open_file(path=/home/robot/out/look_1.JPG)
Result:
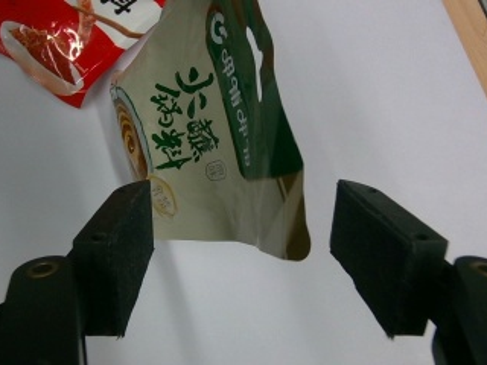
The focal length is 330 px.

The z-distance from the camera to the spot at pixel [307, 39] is 331mm.
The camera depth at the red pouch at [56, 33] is 244mm.
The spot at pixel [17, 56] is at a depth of 238mm.
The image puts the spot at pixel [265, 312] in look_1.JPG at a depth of 258mm.
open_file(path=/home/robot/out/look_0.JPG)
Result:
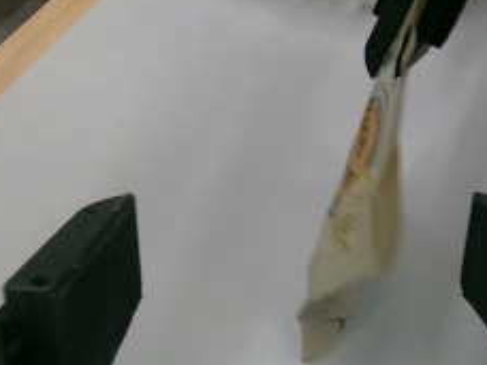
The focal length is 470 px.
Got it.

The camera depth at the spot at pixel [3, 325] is 65mm.
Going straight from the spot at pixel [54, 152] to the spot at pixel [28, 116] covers 54mm.
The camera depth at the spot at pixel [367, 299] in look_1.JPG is 88mm.
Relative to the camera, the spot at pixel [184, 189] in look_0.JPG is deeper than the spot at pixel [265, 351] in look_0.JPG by 74mm.
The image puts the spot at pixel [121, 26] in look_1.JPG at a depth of 265mm.
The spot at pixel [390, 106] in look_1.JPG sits 340mm from the camera.
